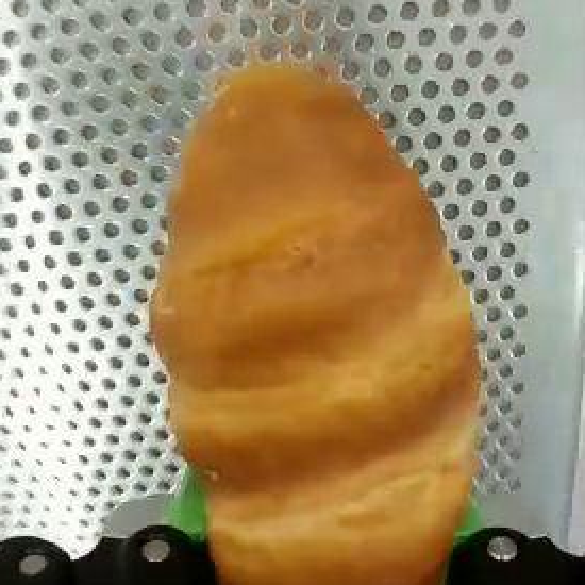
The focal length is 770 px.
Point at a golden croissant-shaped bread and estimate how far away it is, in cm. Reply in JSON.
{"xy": [309, 307], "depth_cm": 9.7}
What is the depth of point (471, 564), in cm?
10.0
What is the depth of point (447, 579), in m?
0.107
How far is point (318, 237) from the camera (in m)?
0.098
